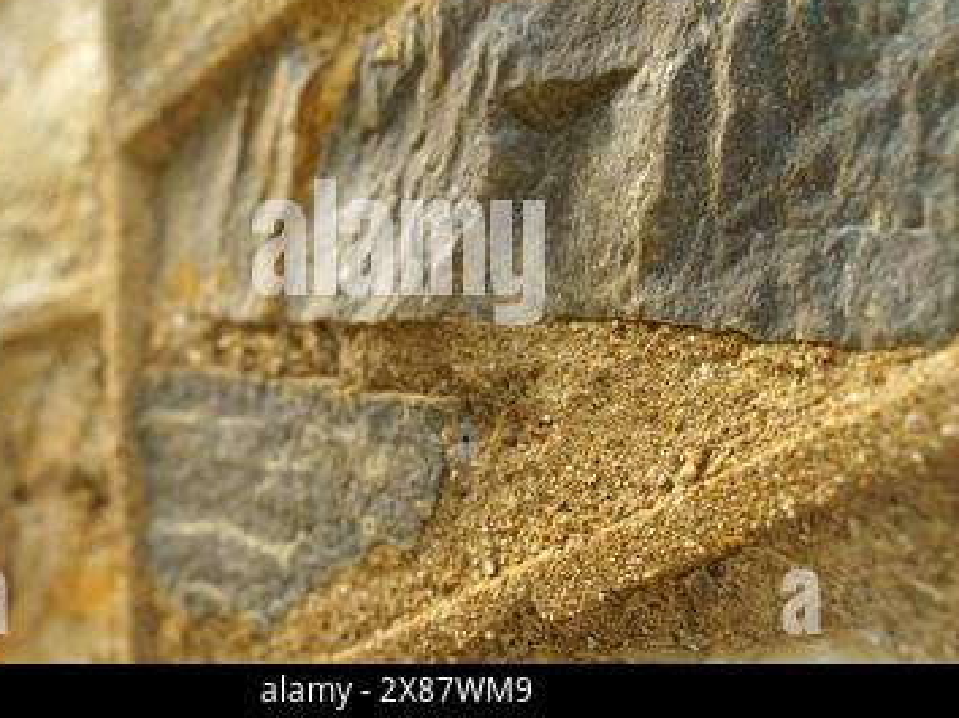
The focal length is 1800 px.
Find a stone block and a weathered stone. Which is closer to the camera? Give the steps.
Stone block: at (280, 483), depth: about 69.4 cm
Weathered stone: at (9, 155), depth: about 90.0 cm
Depths: 69.4 < 90.0
Answer: stone block
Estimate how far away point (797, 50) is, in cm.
55.7
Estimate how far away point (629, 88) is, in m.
0.591
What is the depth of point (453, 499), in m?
0.633
